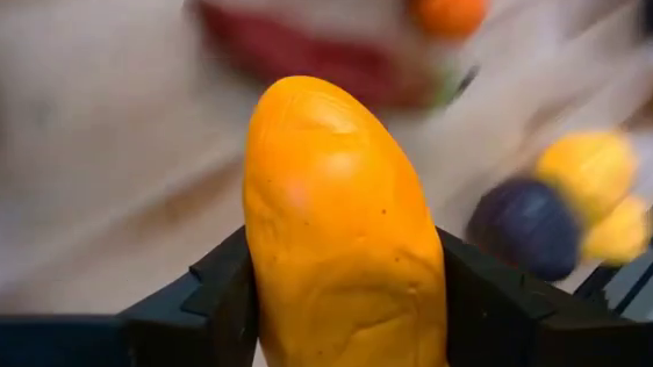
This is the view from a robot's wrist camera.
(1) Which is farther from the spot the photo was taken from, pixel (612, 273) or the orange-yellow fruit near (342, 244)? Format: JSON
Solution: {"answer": "pixel (612, 273)"}
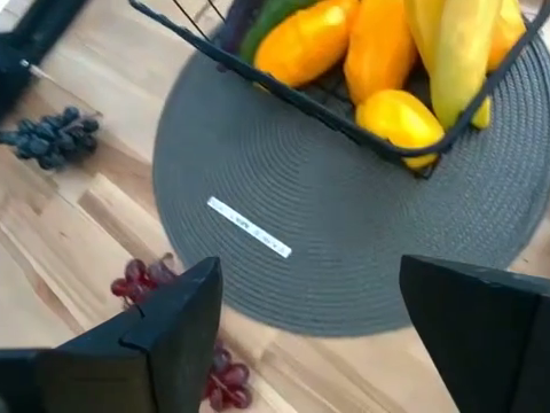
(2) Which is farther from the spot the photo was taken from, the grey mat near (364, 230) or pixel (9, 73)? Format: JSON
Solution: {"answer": "pixel (9, 73)"}
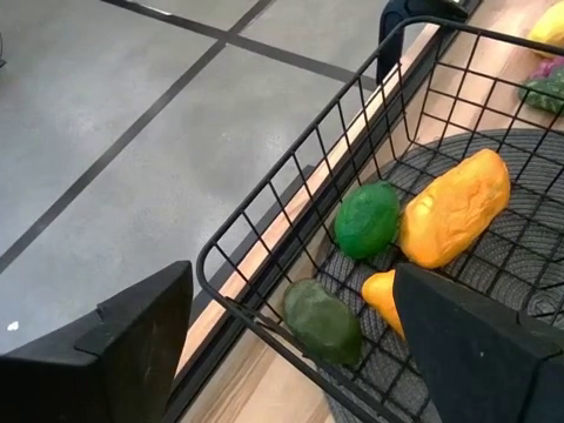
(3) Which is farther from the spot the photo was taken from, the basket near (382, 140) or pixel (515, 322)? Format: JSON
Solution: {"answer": "basket near (382, 140)"}
